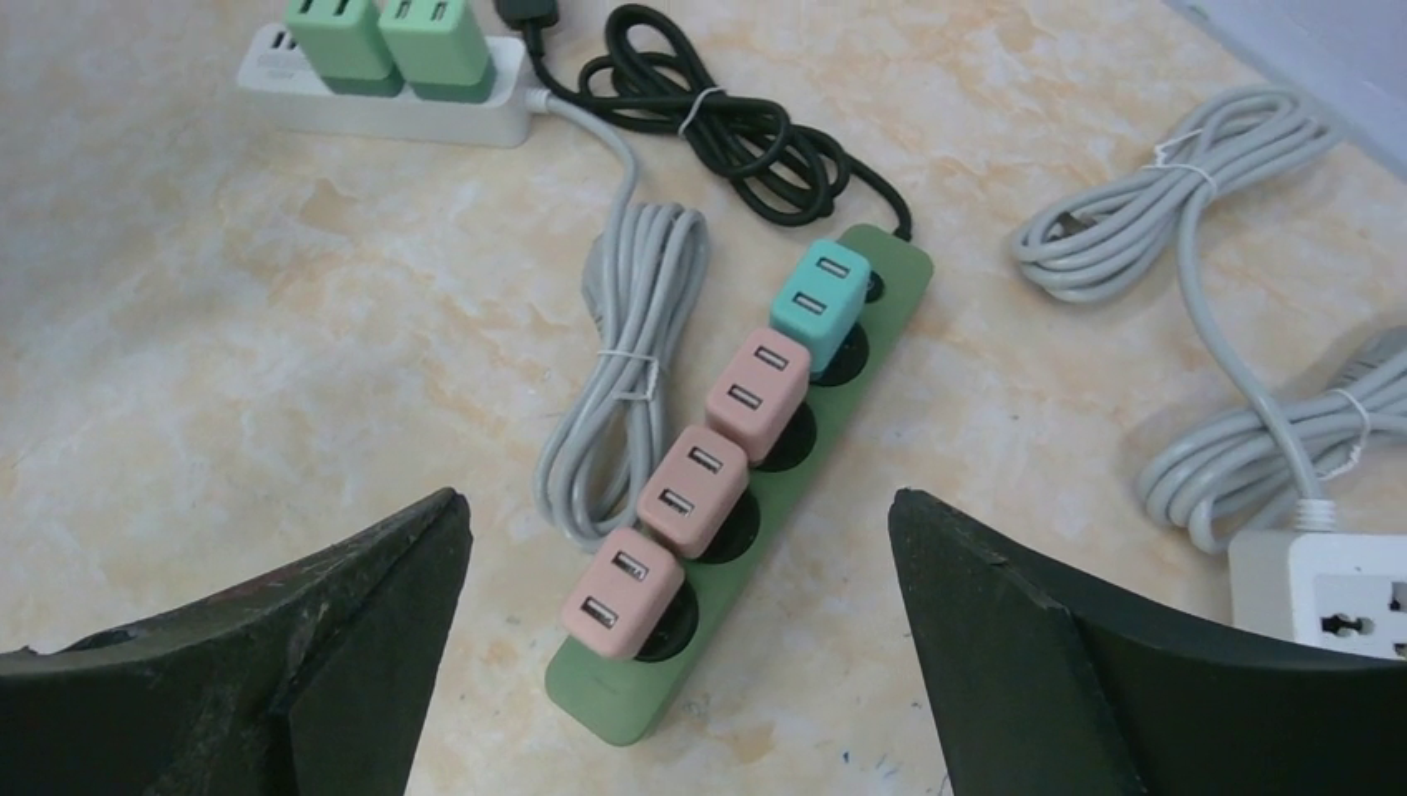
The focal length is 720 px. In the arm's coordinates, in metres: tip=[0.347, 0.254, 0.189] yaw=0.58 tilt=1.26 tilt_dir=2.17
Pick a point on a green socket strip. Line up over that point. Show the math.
Green socket strip: at (618, 695)
Going straight down, the gripper lands at: (705, 595)
Error right in the picture ≈ -0.033 m
Error up in the picture ≈ -0.037 m
Picture right, in the arm's axes = (cos(yaw), sin(yaw)) = (cos(0.58), sin(0.58)) = (0.836, 0.548)
Picture up, in the arm's axes = (-sin(yaw), cos(yaw)) = (-0.548, 0.836)
Move = error right × picture right + error up × picture up = -0.033 × (0.836, 0.548) + (-0.037) × (-0.548, 0.836) = (-0.007, -0.049) m
Target = tip + move = (0.347, 0.254) + (-0.007, -0.049) = (0.340, 0.205) m
Length of the move = √((-0.007)² + (-0.049)²) = 0.049 m
Lined up before the move (within 0.02 m)? 0.049 ≥ 0.02, so no
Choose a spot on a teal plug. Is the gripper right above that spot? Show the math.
Teal plug: at (818, 305)
Going straight down, the gripper lands at: (705, 595)
Error right in the picture ≈ 0.044 m
Error up in the picture ≈ 0.100 m
Picture right, in the arm's axes = (cos(yaw), sin(yaw)) = (cos(0.58), sin(0.58)) = (0.836, 0.548)
Picture up, in the arm's axes = (-sin(yaw), cos(yaw)) = (-0.548, 0.836)
Move = error right × picture right + error up × picture up = 0.044 × (0.836, 0.548) + 0.100 × (-0.548, 0.836) = (-0.018, 0.108) m
Target = tip + move = (0.347, 0.254) + (-0.018, 0.108) = (0.329, 0.362) m
Length of the move = √((-0.018)² + 0.108²) = 0.109 m
Lined up (within 0.02 m)? 0.109 ≥ 0.02, so no
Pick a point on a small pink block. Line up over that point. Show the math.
Small pink block: at (754, 398)
Going straight down, the gripper lands at: (705, 595)
Error right in the picture ≈ 0.019 m
Error up in the picture ≈ 0.063 m
Picture right, in the arm's axes = (cos(yaw), sin(yaw)) = (cos(0.58), sin(0.58)) = (0.836, 0.548)
Picture up, in the arm's axes = (-sin(yaw), cos(yaw)) = (-0.548, 0.836)
Move = error right × picture right + error up × picture up = 0.019 × (0.836, 0.548) + 0.063 × (-0.548, 0.836) = (-0.019, 0.063) m
Target = tip + move = (0.347, 0.254) + (-0.019, 0.063) = (0.328, 0.317) m
Length of the move = √((-0.019)² + 0.063²) = 0.066 m
Lined up before the move (within 0.02 m)? 0.066 ≥ 0.02, so no
